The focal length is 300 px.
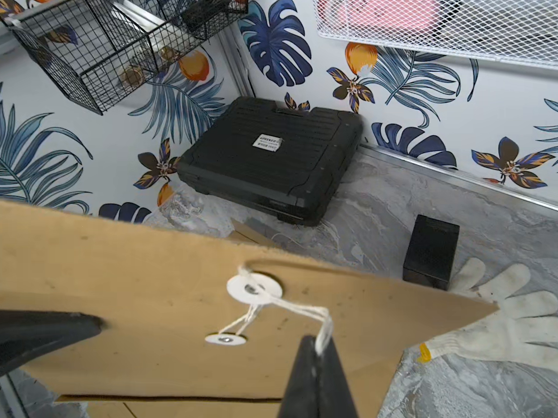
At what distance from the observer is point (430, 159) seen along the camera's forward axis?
63.7 centimetres

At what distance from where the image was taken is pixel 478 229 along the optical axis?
19.88 inches

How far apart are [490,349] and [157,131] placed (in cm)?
76.9

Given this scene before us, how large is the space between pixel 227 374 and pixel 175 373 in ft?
0.130

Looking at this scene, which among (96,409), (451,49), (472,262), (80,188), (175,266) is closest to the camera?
(175,266)

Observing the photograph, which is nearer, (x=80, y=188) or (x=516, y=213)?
(x=516, y=213)

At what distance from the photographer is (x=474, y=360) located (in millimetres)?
402

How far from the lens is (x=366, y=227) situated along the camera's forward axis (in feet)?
1.885

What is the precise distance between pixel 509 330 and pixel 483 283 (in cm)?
7.0

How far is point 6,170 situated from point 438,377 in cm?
75.8

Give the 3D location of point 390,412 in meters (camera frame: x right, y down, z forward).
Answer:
(0.150, 0.249, 0.403)

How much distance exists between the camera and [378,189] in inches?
24.31

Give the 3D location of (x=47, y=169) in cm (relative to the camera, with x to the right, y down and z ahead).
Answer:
(-42.8, -7.4, 62.5)

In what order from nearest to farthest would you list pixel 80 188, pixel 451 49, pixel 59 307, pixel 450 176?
pixel 59 307
pixel 451 49
pixel 450 176
pixel 80 188

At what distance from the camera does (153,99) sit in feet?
2.345

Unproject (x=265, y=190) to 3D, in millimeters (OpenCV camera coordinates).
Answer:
(-23, -37, 598)

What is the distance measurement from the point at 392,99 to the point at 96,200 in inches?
26.41

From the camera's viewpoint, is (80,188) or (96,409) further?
(80,188)

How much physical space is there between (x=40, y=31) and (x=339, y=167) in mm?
548

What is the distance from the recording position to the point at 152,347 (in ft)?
0.722

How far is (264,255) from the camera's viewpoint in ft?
0.409

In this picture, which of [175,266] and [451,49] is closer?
[175,266]

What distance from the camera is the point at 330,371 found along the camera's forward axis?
3.09 inches
